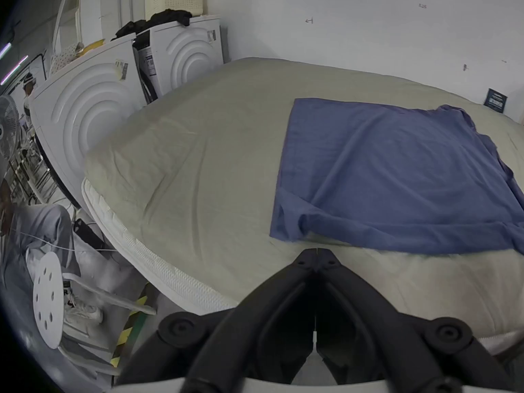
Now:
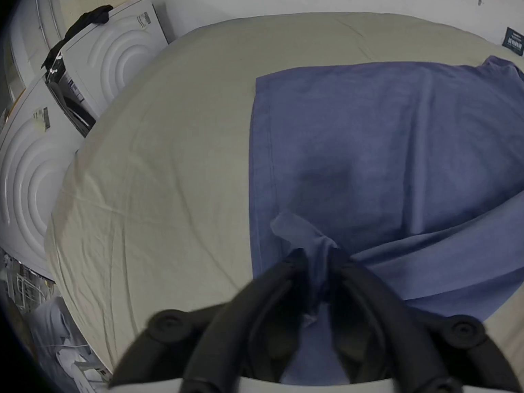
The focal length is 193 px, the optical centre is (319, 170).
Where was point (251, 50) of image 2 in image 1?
[292, 84]
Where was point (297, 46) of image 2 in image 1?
[319, 87]
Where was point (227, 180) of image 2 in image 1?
[277, 130]
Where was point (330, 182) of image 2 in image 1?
[321, 136]
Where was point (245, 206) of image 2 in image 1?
[284, 137]
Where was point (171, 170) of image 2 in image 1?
[246, 123]
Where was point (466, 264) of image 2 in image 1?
[374, 169]
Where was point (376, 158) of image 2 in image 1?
[342, 133]
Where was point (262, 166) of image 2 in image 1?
[294, 128]
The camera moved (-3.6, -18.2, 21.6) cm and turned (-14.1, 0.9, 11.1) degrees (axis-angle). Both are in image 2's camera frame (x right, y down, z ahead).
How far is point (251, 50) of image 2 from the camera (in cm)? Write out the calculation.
Same point in image 1: (292, 84)
Lens distortion: too large to triangulate
Depth by eye ≈ 36.2 cm
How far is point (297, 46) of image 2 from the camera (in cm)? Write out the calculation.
Same point in image 1: (319, 87)
Lens distortion: too large to triangulate
Depth by eye ≈ 35.0 cm
